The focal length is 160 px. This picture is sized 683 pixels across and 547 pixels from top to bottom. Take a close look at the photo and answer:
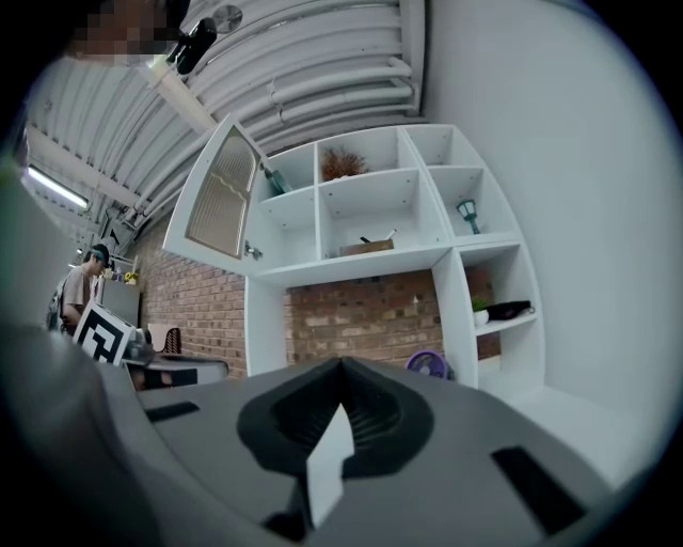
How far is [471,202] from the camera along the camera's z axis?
48.2 centimetres

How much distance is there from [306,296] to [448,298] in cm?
62.5

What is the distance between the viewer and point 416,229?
2.223ft

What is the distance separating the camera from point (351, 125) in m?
1.074

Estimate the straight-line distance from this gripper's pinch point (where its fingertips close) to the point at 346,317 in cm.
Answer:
65.1

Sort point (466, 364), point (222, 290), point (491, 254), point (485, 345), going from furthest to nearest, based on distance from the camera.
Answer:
point (222, 290)
point (485, 345)
point (491, 254)
point (466, 364)

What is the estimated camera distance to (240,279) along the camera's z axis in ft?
3.009

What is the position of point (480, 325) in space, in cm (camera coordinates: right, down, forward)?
(41.5, 14.9, 38.5)

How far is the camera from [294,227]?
812 mm

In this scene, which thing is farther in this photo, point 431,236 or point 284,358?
point 284,358

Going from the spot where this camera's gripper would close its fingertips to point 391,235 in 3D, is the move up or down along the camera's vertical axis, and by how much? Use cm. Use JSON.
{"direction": "up", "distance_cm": 19.6}

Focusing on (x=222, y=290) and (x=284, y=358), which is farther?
(x=222, y=290)

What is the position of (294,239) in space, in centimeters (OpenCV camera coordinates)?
(-25.2, -18.5, 80.9)

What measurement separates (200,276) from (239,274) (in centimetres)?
92.3

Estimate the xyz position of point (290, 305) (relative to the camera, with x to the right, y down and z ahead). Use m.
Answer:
(-0.267, 0.153, 0.807)

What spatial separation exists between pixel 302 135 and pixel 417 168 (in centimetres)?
119.2

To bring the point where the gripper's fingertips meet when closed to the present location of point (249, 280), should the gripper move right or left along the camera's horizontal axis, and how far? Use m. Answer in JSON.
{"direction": "left", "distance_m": 0.334}

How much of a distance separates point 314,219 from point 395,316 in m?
0.604

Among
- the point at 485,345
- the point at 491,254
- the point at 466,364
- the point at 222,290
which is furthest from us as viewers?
the point at 222,290

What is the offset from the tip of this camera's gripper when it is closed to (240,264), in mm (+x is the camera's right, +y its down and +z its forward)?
(-340, -91, 390)

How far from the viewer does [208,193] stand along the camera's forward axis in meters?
0.382

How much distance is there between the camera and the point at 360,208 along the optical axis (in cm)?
72.1

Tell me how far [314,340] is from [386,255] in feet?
1.761

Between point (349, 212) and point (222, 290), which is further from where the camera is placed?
point (222, 290)

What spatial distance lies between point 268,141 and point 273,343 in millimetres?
1543

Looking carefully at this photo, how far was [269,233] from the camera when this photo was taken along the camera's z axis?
27.10 inches

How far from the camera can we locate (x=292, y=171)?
2.581ft
